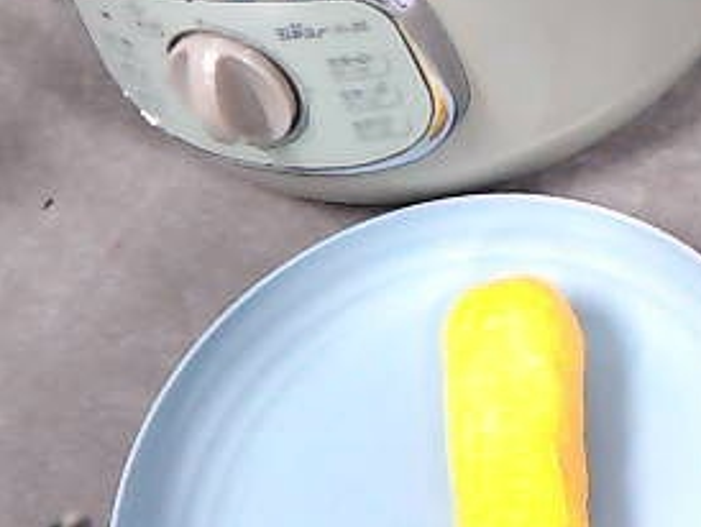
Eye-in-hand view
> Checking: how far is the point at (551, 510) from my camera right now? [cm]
Approximately 29.0 centimetres
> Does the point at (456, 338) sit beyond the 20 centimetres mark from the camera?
Yep
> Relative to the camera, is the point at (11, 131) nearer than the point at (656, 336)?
Nope
